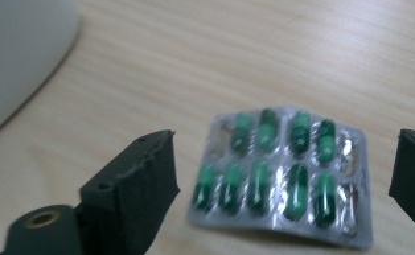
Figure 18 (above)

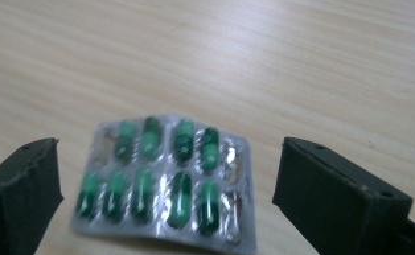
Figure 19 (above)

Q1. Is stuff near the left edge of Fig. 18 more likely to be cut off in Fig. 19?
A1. yes

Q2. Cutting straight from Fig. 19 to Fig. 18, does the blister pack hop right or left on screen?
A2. right

